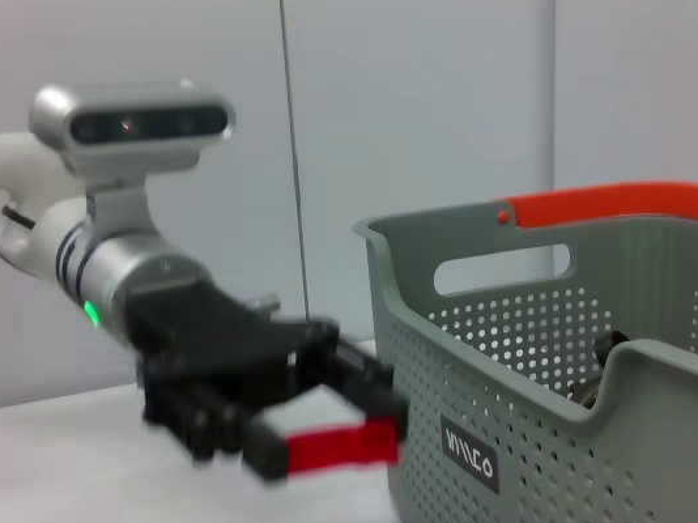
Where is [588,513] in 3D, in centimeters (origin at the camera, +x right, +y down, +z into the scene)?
(9.2, 9.7, 30.7)

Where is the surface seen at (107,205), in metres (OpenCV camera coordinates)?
(-0.142, -0.033, 0.465)

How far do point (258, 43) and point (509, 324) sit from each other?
0.410 metres

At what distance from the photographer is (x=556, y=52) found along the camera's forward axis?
0.905m

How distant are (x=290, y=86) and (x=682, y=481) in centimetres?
65.2

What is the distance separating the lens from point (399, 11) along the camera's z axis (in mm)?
854

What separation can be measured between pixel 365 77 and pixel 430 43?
82 mm

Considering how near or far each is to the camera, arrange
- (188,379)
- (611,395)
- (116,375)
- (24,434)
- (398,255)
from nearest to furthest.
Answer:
(611,395)
(188,379)
(398,255)
(24,434)
(116,375)

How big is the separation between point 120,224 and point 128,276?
0.152 ft

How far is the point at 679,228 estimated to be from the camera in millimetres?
573

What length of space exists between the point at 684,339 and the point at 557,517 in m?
0.308

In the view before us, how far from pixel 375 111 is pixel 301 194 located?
122 millimetres

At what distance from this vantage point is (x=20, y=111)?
29.83 inches

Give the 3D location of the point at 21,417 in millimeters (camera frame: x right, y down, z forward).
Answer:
(-314, 150, 756)

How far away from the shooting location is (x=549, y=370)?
1.984 feet

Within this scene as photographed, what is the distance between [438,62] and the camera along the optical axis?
0.880 m

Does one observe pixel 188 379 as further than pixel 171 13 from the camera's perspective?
No

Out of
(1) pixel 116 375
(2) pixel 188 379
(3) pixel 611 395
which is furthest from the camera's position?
(1) pixel 116 375

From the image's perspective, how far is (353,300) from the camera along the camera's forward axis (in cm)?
90.2

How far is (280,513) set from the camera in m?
0.552

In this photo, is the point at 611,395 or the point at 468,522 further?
the point at 468,522

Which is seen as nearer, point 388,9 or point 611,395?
point 611,395

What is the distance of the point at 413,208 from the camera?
2.977 feet
